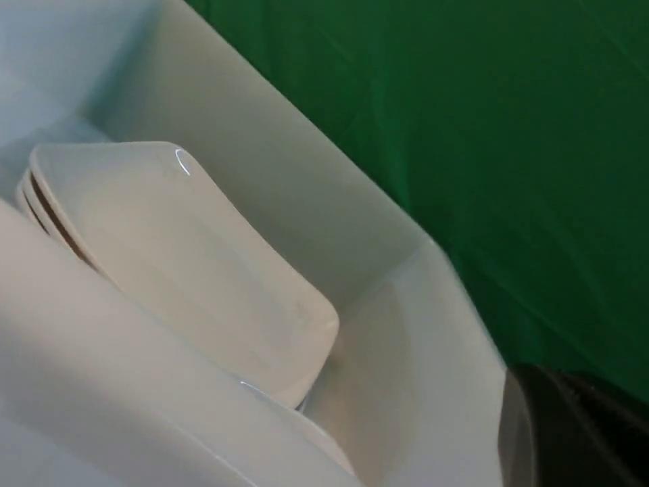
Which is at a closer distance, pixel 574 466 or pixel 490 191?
pixel 574 466

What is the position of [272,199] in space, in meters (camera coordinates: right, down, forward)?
(-0.047, -0.039, 0.551)

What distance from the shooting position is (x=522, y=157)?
1.977 ft

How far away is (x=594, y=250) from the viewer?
627mm

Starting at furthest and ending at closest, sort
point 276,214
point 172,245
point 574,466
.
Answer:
point 276,214 → point 172,245 → point 574,466

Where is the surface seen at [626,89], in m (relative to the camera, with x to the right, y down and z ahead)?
(0.281, -0.144, 0.573)

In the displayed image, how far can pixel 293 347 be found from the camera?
44.3 cm

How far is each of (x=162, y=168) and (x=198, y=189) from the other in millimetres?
33

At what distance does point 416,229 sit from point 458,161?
0.095 m

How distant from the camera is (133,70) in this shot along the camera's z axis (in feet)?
1.665

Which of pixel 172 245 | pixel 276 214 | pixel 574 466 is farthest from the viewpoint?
pixel 276 214

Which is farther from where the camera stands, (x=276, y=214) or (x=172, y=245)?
(x=276, y=214)

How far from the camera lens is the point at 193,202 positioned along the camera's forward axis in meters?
0.483

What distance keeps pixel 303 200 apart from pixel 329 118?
0.106 meters

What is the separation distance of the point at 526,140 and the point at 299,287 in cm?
27.4

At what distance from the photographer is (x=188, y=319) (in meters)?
0.375

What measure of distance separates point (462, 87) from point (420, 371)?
0.291 meters

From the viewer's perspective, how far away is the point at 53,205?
335mm

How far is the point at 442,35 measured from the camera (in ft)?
1.881

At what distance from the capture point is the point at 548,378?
0.350ft

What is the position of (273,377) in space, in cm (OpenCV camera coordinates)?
(-3.3, 8.8, 40.0)

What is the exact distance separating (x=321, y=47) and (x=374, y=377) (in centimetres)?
31.8

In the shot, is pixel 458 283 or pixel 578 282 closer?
pixel 458 283
